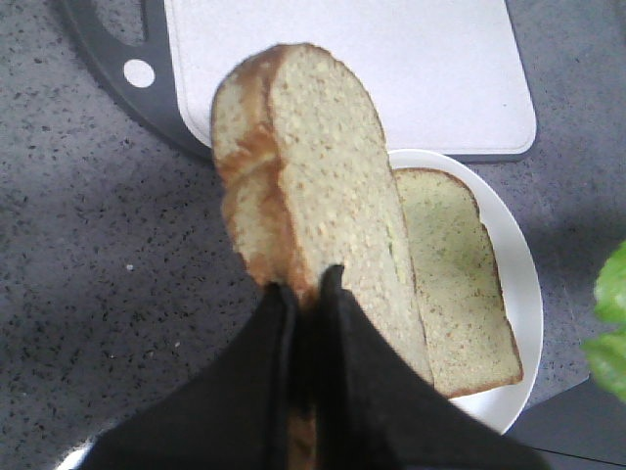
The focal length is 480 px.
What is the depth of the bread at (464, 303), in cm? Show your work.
Real span ~ 13.9 cm
Opposite edges: (439, 171), (481, 391)
Span in the image = sqrt((481 - 439)**2 + (391 - 171)**2) = 224 px
Depth = focal length * real span / span in the image = 480 * 13.9 / 224 = 29.8 cm
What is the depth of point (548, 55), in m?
0.461
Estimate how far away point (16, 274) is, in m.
0.208
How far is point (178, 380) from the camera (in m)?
0.229
